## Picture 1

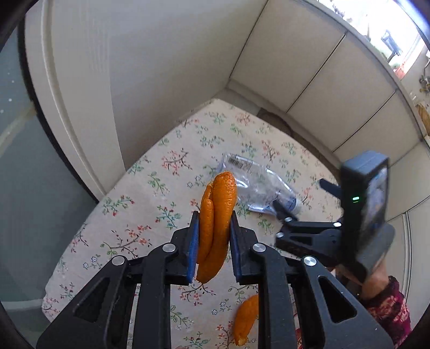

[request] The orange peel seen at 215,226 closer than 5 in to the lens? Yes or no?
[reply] Yes
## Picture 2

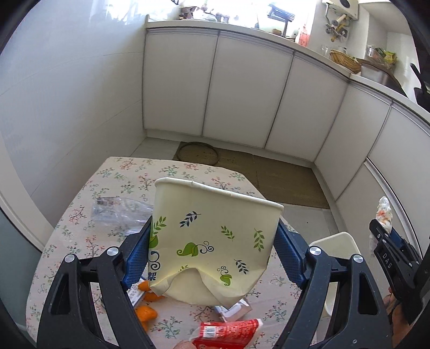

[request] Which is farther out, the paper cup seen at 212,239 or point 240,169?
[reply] point 240,169
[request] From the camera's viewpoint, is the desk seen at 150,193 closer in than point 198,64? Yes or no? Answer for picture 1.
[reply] Yes
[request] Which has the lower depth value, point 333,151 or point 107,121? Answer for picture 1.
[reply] point 107,121
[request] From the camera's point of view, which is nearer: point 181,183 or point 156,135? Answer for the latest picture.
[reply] point 181,183
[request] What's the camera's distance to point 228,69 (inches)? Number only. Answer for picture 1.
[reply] 31.1
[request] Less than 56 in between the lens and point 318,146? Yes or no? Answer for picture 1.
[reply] Yes
